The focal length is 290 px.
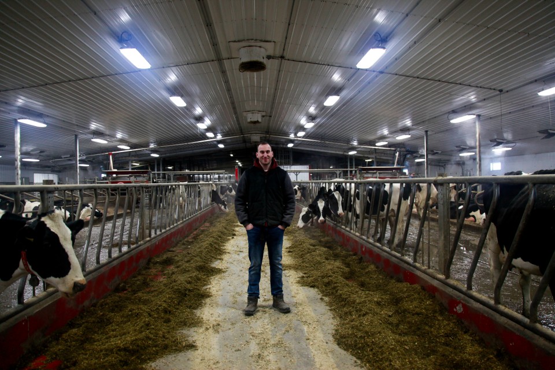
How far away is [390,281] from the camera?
12.4 ft

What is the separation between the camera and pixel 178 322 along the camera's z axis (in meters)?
2.96

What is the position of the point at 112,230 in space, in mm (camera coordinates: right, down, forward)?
(-2304, 634, 4066)

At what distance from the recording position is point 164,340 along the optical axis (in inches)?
102

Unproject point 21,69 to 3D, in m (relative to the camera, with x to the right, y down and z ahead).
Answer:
(-6.39, -2.88, 7.26)

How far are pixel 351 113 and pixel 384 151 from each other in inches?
467

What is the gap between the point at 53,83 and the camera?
833cm

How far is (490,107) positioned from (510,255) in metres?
11.2

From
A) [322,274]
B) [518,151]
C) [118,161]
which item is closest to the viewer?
[322,274]

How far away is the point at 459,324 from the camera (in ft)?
8.70

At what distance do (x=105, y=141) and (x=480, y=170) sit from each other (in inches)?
740

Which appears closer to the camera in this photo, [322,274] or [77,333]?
[77,333]

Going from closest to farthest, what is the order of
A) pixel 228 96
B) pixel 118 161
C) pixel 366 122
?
pixel 228 96
pixel 366 122
pixel 118 161

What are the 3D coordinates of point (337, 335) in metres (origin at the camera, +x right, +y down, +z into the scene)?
(0.56, 1.40, 2.72)

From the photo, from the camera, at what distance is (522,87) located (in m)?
9.01

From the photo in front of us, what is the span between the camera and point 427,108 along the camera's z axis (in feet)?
38.3

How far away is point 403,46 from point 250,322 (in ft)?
22.7

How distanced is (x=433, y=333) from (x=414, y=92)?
9.22 m

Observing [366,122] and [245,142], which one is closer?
[366,122]

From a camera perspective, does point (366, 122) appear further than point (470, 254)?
Yes

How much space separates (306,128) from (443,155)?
13.7m

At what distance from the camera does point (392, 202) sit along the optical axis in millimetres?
6852

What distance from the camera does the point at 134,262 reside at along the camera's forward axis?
4441 millimetres
